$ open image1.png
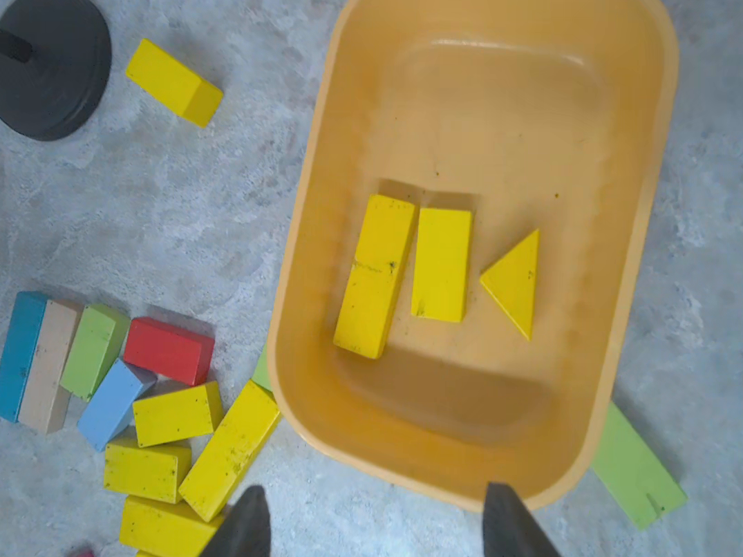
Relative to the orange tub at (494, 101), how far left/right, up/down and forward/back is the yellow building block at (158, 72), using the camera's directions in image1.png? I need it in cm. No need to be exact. 22 cm left, then 3 cm up, then 4 cm forward.
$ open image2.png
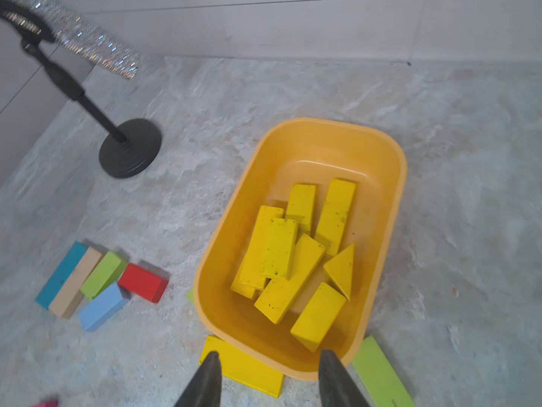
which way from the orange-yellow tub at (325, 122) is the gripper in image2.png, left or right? Left.
